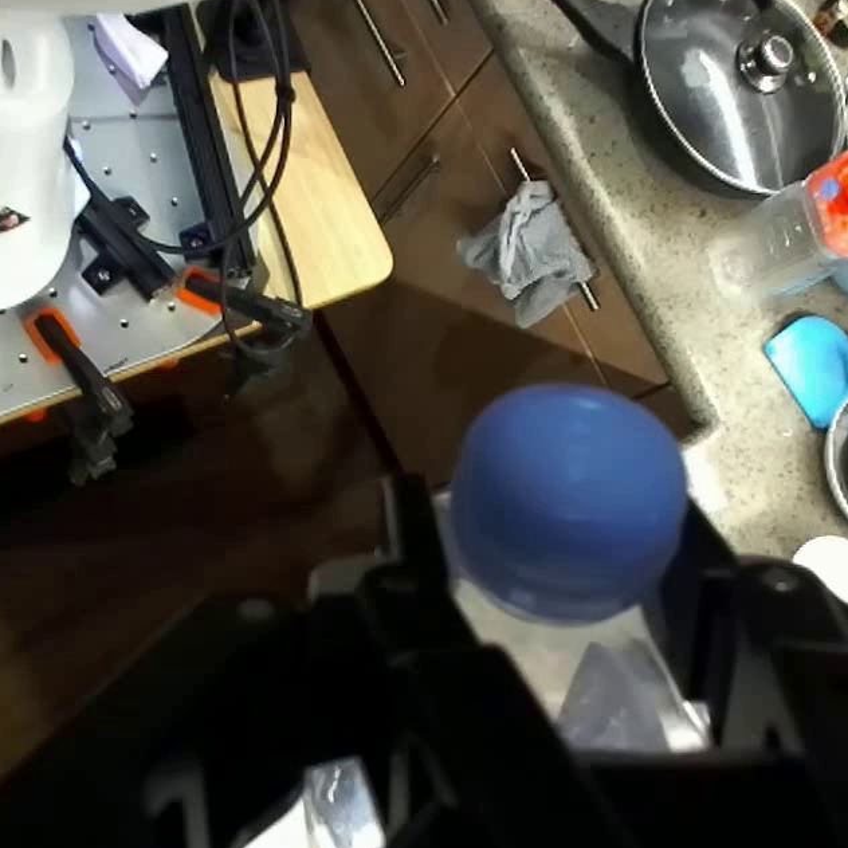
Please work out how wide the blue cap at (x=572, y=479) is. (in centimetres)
Around 3.3 centimetres.
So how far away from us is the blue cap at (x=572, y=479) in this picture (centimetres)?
Around 13.7 centimetres.
